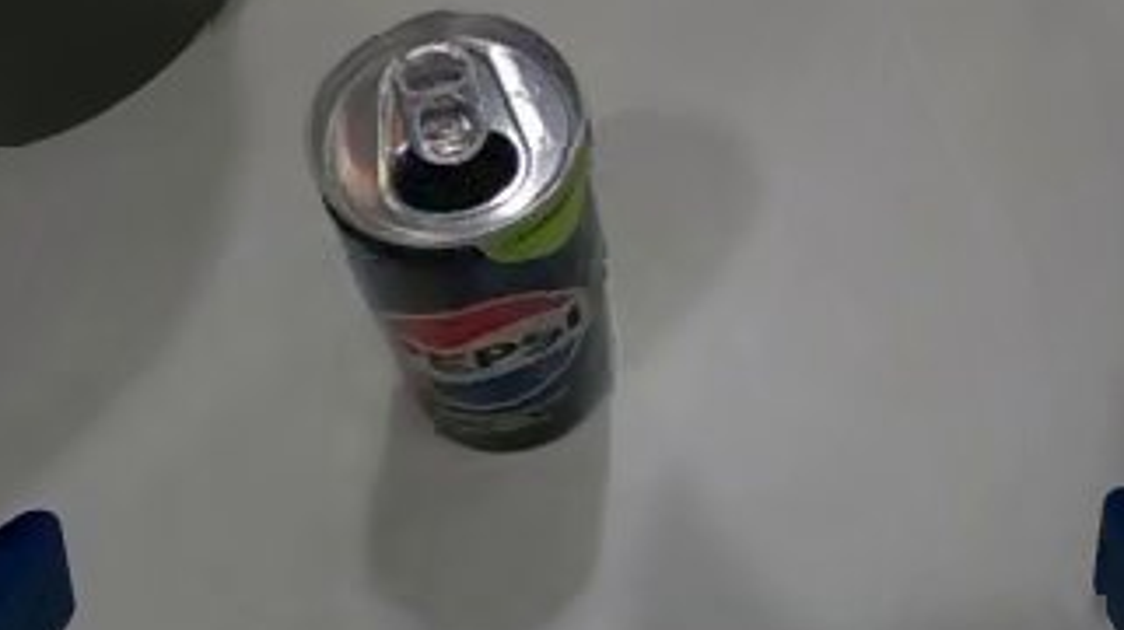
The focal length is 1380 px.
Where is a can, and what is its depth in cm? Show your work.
Location: (460, 190)
Endpoints: (354, 272), (594, 192)
Span in pixels = √((594 - 354)² + (272 - 192)²) = 253 px
Actual span ≈ 4.8 cm
Distance from the camera = focal length × actual span / span in pixels = 1380 × 4.8 / 253 = 26.2 cm
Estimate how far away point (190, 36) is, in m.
0.399
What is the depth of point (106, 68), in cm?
37.8
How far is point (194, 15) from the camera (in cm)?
39.6
